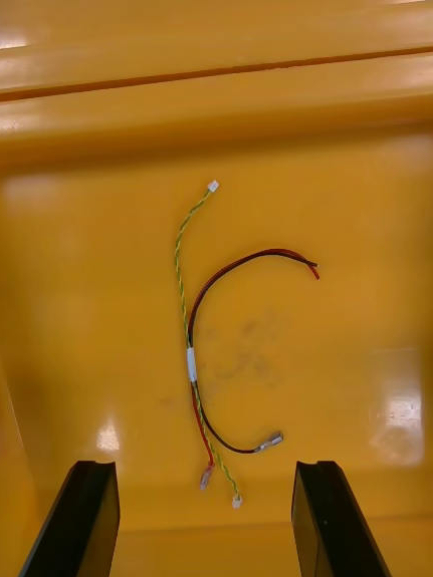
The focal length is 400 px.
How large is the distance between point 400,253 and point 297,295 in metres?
0.06

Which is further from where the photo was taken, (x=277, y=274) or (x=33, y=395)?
(x=33, y=395)

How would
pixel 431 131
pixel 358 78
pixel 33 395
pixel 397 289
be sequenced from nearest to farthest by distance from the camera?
pixel 358 78
pixel 431 131
pixel 397 289
pixel 33 395

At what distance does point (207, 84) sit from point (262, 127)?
0.150 feet

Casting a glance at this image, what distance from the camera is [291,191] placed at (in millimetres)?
223

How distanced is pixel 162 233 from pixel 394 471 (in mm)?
227

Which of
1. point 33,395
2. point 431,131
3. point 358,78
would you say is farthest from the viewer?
point 33,395

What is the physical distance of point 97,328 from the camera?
24.6 centimetres

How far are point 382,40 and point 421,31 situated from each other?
0.01m

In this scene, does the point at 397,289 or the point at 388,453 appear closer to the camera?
the point at 397,289

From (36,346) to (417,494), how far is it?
0.921ft

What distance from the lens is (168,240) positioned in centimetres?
23.0

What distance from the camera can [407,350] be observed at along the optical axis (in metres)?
0.25

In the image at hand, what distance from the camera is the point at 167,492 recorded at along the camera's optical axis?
28.2 cm

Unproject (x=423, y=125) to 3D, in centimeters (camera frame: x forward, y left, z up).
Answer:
(21.3, -11.1, 8.8)

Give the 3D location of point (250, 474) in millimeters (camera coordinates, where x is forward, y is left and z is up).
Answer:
(278, -24, -129)

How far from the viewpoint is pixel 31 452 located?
0.896 feet

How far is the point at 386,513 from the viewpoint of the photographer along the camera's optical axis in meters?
0.29

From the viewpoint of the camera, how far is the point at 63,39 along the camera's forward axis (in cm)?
19.9

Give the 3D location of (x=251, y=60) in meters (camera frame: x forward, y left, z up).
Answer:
(0.144, -0.013, 0.084)

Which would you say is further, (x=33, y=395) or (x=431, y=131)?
(x=33, y=395)

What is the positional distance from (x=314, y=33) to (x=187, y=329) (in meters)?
0.17

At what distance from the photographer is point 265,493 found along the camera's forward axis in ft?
0.93
